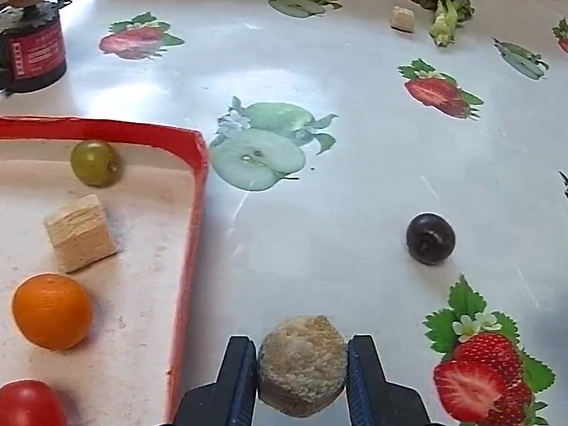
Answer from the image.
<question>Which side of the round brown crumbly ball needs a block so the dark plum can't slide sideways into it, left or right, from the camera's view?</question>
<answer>right</answer>
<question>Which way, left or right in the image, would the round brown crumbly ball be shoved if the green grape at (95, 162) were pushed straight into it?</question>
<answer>right</answer>
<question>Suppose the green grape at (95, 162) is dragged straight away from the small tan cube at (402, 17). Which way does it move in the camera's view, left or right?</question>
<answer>left</answer>
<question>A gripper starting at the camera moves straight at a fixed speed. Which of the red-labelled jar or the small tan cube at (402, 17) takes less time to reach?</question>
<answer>the red-labelled jar</answer>
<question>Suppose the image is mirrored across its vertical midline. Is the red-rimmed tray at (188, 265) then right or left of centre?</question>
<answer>right</answer>
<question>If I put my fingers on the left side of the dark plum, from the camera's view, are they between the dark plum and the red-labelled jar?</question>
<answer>yes</answer>
